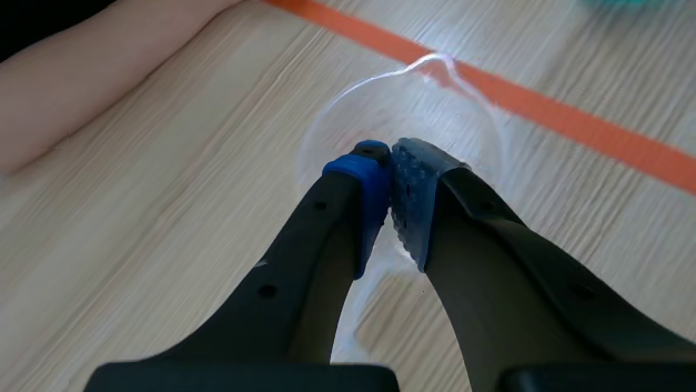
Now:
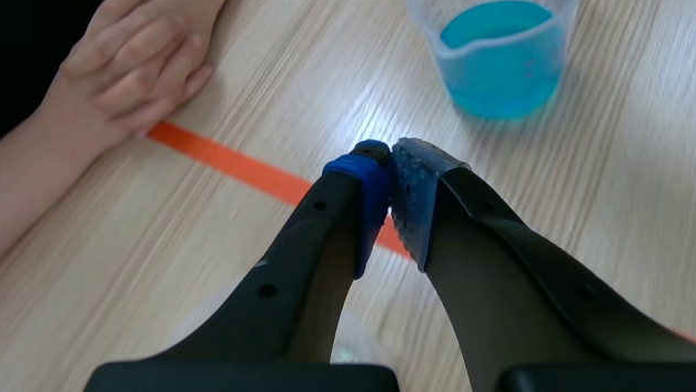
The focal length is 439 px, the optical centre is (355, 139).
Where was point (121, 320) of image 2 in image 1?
[236, 144]
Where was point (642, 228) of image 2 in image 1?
out of view
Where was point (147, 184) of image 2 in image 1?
[262, 39]
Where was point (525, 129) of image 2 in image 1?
[645, 10]
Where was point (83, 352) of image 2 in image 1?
[203, 165]
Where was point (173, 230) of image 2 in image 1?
[286, 77]
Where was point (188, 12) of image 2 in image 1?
out of view
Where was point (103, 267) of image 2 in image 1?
[221, 102]
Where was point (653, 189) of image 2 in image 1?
out of view
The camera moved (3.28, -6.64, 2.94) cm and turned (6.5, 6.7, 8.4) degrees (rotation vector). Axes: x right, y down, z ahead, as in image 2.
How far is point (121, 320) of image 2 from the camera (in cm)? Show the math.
Match in image 1: (236, 144)
Lens distortion: small
Corrected for the turn = (236, 144) rotated by (-6.5, -6.7, -8.4) degrees = (183, 217)
Disparity in y = 217 − 320 = -103 px
Pixels from centre = 217 − 139 = 78 px
Depth = (focal length × move down − pixels from centre × move ahead) ÷ disparity = (439 × (-6.64) − 78 × 2.94) ÷ (-103) = (-2914.96 − 229.32) ÷ (-103) = -3144.28 ÷ (-103) = 30.5 cm
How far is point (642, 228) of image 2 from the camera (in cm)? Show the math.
Match in image 1: out of view, so can't triangulate
Depth ≈ 22.3 cm
